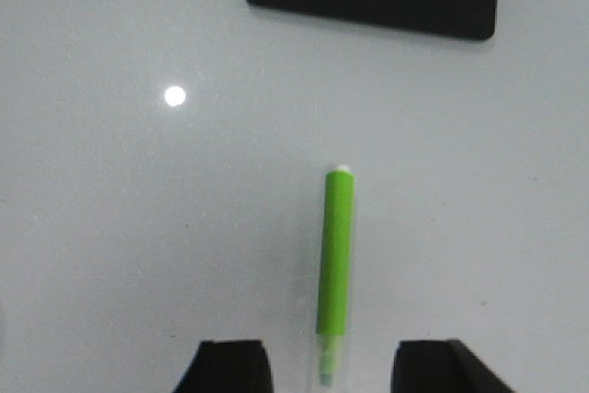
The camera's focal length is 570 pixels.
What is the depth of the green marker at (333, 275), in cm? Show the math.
Real size ≈ 12.1 cm
Endpoints: (327, 386), (340, 167)
Size in the image = √((340 - 327)² + (386 - 167)²) = 219 px
Depth = focal length × real size / size in the image = 570 × 12.1 / 219 = 31.5 cm
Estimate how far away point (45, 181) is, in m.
0.329
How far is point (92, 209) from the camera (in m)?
0.325
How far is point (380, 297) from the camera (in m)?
0.319
